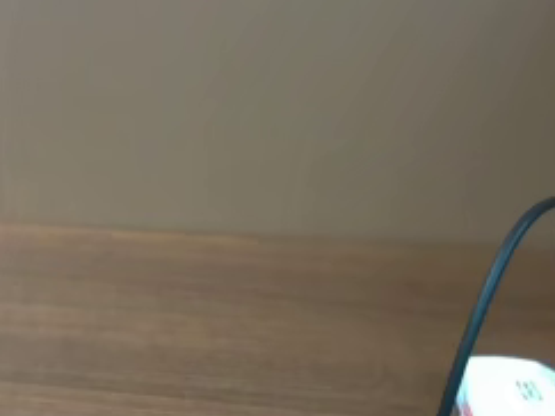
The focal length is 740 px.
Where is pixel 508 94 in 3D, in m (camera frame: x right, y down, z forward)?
(0.175, -0.086, 0.606)

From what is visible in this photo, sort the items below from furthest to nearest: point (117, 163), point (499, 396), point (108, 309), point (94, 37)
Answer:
point (117, 163)
point (94, 37)
point (108, 309)
point (499, 396)

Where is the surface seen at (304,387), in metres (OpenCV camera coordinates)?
(0.015, 0.106, 0.437)

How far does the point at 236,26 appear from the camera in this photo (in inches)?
22.78

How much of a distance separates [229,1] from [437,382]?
0.315 meters

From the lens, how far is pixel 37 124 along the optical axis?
23.68 inches

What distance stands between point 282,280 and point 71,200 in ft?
0.656

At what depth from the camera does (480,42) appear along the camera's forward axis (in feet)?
1.937

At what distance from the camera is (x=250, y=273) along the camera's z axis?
0.571 meters

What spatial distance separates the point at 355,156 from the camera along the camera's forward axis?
0.621 m

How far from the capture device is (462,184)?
633 mm

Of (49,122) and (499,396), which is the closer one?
(499,396)

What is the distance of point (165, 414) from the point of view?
1.318ft

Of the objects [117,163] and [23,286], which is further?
[117,163]

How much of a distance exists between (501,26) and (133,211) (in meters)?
0.323

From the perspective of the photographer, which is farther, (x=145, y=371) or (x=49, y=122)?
(x=49, y=122)

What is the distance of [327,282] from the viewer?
0.568 meters

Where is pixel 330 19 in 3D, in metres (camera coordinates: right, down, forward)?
(0.037, -0.141, 0.579)

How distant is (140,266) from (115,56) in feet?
0.549

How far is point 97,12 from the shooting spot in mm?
570

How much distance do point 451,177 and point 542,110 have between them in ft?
0.273

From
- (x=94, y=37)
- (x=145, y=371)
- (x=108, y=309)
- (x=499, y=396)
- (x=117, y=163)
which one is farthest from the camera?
(x=117, y=163)

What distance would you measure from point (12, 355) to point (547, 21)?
45.1 cm
